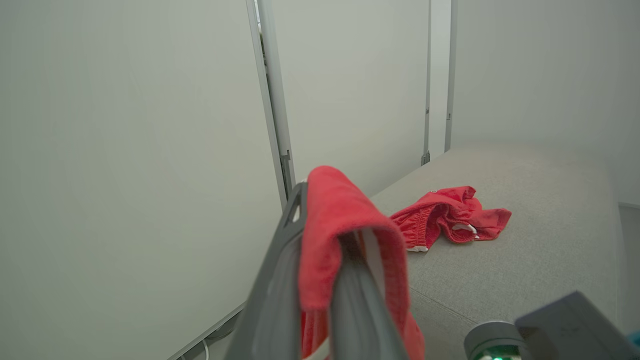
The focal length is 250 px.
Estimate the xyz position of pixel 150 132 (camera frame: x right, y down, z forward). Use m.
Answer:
(-0.361, -0.084, 0.512)

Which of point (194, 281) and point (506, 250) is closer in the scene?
point (506, 250)

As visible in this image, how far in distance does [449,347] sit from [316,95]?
0.732m

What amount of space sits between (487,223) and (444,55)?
1089mm

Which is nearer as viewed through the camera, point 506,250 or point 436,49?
point 506,250

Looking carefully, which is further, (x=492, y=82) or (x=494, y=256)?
(x=492, y=82)

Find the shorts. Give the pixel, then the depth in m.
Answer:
[450,220], 0.470 m

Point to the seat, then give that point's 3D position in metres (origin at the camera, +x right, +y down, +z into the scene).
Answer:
(540, 240), at (0.421, 0.130, 0.449)

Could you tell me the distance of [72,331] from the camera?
0.462 m

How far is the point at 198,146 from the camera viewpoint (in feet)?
1.936

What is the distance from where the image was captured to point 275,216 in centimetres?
80.1

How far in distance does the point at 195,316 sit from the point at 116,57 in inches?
25.60

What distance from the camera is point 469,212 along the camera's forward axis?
0.482 metres

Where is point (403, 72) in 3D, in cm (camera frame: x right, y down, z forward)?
(40.6, -48.3, 117.8)

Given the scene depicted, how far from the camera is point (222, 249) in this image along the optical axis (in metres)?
0.684

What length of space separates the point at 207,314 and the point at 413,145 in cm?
126.6

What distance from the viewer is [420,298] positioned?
40.7cm

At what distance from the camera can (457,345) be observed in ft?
1.166

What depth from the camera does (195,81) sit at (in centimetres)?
55.7
